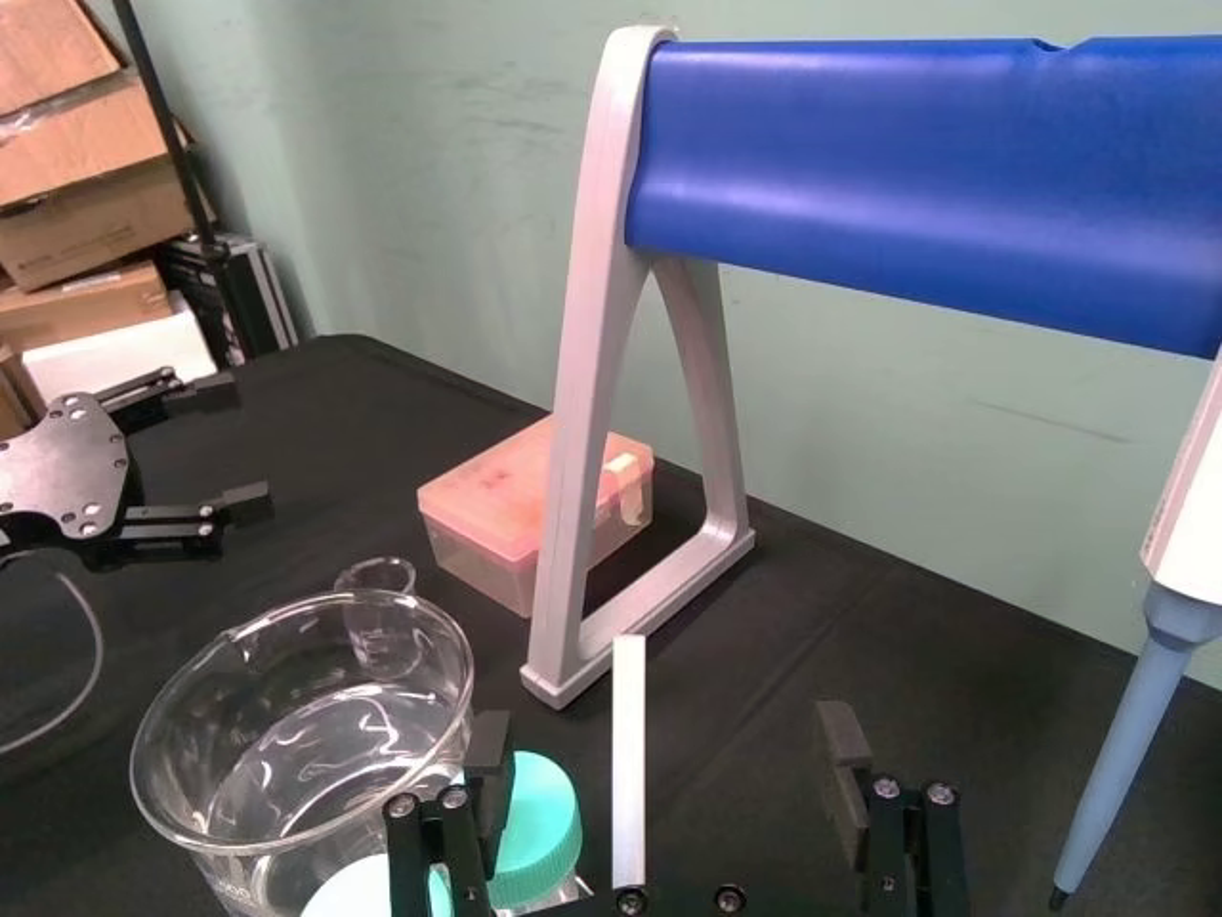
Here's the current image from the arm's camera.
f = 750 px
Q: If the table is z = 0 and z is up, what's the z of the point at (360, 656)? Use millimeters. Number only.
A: 93
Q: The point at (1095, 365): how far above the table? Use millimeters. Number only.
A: 28
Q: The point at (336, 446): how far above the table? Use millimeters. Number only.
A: 0
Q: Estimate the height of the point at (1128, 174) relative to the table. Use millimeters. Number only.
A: 241
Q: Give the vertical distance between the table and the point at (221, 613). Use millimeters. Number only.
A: 0
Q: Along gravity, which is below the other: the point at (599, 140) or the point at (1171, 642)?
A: point at (1171, 642)
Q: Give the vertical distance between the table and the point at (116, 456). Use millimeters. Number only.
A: 129
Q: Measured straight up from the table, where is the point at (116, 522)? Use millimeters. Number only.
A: 115
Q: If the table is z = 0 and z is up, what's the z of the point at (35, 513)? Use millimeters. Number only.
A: 123
